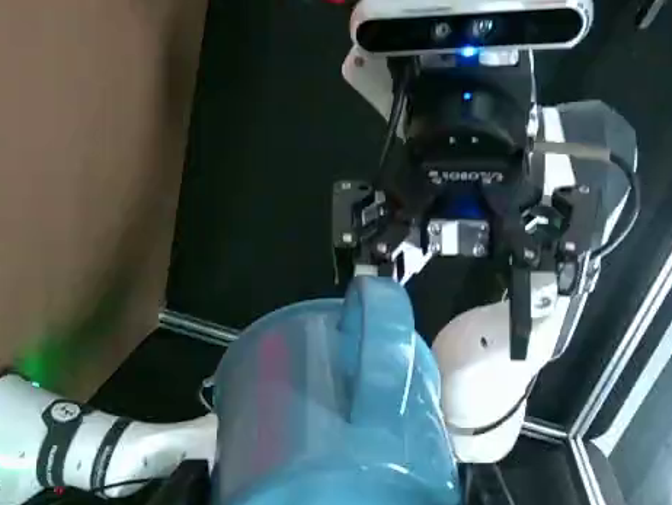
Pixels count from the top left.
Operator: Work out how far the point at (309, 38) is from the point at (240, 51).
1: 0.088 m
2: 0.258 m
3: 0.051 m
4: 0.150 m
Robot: 4
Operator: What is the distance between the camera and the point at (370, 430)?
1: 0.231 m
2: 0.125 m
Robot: 2
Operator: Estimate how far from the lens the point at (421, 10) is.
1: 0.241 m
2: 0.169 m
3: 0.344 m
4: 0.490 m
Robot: 1
